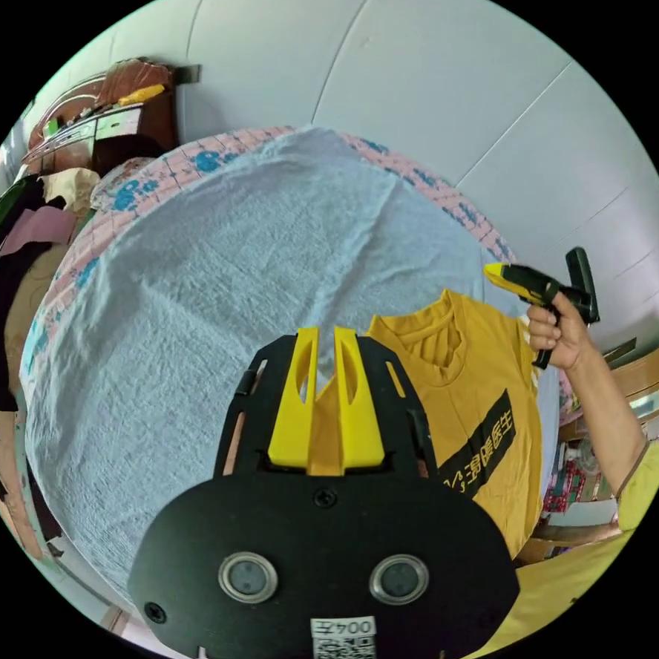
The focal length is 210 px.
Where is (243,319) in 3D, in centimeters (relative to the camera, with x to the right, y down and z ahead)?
(-10.5, -1.3, 24.3)

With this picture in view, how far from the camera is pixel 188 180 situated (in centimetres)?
28.6

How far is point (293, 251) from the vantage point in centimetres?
29.8

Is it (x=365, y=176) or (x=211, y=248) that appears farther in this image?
(x=365, y=176)

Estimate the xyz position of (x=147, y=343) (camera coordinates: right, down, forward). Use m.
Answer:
(-0.217, 0.016, 0.193)

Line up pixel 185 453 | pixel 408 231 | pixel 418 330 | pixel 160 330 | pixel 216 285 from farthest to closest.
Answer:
1. pixel 408 231
2. pixel 418 330
3. pixel 216 285
4. pixel 160 330
5. pixel 185 453

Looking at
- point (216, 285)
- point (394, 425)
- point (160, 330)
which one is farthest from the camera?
point (216, 285)

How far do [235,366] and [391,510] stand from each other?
220 millimetres

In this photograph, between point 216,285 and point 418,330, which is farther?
point 418,330

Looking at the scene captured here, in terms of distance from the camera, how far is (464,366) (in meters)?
0.332

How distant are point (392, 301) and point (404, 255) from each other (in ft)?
0.381

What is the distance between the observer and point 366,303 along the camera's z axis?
1.020ft

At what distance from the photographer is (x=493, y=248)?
1.964 feet

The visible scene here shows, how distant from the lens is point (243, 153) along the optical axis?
1.105 feet

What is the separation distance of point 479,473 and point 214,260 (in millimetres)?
570

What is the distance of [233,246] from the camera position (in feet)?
0.880

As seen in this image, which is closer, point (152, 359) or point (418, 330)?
point (152, 359)

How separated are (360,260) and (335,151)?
362mm

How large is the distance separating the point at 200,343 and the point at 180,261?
12.1 cm

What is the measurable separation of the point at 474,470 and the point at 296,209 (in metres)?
0.564

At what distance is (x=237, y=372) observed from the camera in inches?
8.74

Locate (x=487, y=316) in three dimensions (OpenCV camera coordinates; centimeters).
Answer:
(36.9, -3.2, 40.7)

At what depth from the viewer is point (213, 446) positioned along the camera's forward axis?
0.612ft
